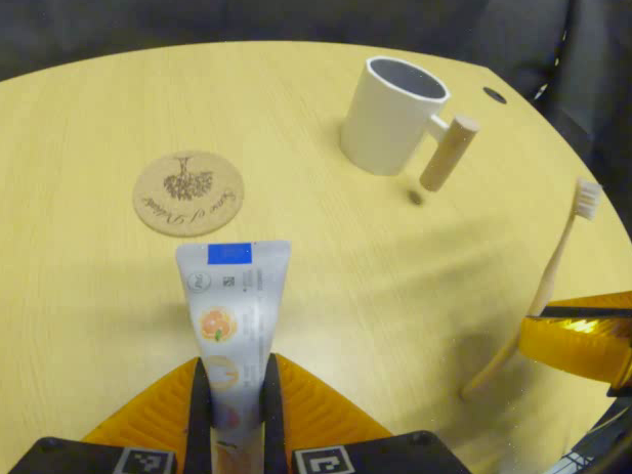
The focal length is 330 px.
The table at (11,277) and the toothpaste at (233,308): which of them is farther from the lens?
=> the table
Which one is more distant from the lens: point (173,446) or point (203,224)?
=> point (203,224)
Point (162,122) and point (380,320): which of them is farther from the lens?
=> point (162,122)
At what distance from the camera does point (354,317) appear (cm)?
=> about 24.9 centimeters
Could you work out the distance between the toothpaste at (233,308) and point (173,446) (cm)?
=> about 6.0 centimeters
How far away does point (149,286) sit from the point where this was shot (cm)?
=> about 21.9 centimeters
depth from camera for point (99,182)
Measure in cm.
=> about 25.6 centimeters
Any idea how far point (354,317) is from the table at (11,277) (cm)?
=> about 28.7 centimeters
